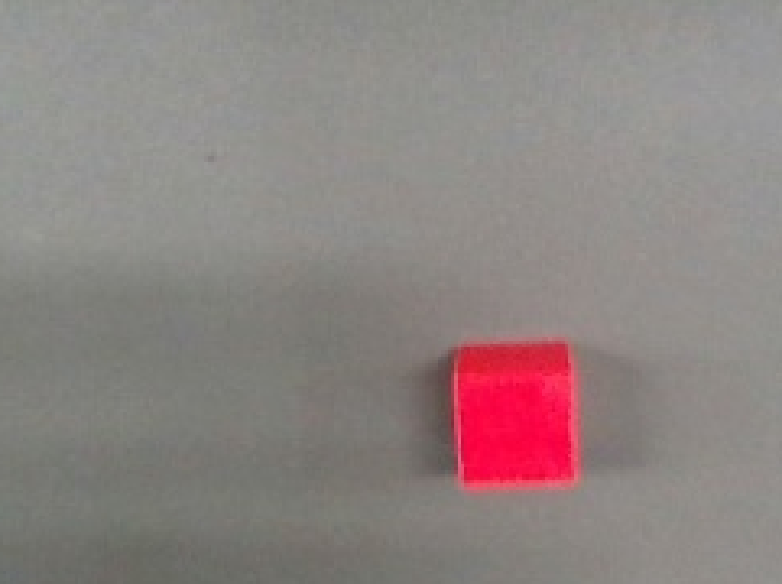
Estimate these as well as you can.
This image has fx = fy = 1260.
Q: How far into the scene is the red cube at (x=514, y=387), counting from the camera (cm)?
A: 37.0 cm
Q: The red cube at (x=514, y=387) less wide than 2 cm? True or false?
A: false
